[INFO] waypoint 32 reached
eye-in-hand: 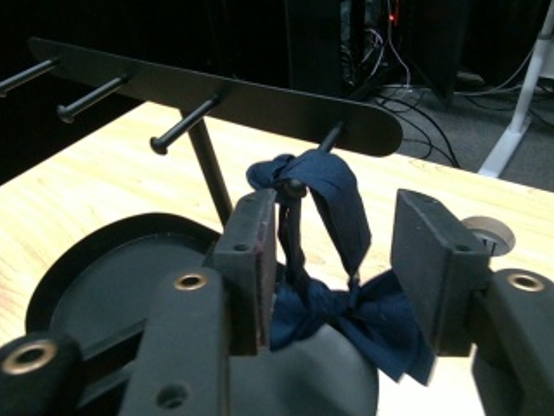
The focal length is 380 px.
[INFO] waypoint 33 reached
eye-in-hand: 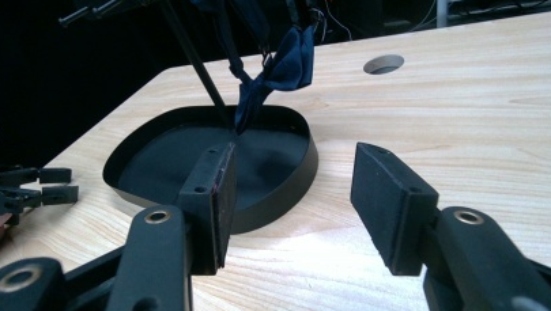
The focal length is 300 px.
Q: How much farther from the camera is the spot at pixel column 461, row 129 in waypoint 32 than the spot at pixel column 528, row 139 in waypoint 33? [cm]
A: 129.7 centimetres.
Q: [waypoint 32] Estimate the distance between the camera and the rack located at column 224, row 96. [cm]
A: 18.1 centimetres.
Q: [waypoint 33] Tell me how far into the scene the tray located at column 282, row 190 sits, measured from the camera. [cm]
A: 24.1 centimetres.
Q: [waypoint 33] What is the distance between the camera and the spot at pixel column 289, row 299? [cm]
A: 19.9 centimetres.
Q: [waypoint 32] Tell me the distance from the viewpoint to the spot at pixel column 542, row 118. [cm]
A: 149.7 centimetres.
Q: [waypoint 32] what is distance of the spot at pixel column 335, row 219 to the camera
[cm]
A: 13.9 centimetres.
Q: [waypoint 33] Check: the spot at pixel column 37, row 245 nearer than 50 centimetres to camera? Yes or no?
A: Yes.
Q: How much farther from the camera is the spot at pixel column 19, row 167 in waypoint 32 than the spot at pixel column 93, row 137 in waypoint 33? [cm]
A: 40.6 centimetres.
